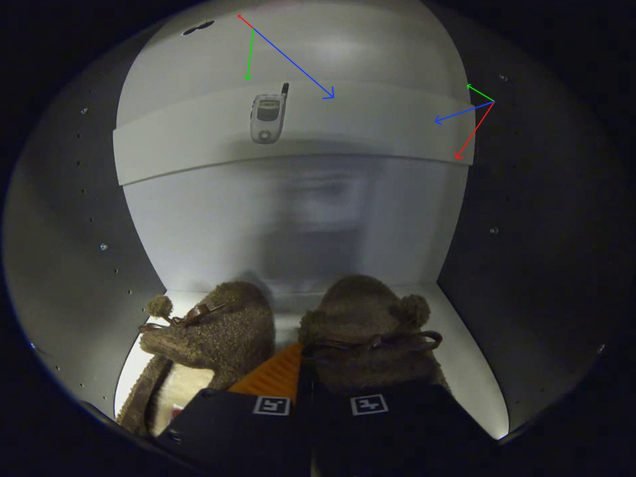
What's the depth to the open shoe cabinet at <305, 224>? about 19.1 cm
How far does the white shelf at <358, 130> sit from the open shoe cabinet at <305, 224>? about 10.2 cm
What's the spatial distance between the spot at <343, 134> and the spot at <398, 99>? about 6.1 cm
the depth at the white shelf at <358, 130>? about 15.0 cm
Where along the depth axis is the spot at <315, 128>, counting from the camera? about 14.9 cm
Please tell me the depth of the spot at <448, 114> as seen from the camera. about 13.6 cm
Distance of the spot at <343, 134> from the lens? about 15.2 cm
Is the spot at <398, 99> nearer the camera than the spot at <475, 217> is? yes
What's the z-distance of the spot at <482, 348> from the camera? about 13.3 cm
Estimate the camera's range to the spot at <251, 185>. about 17.1 cm
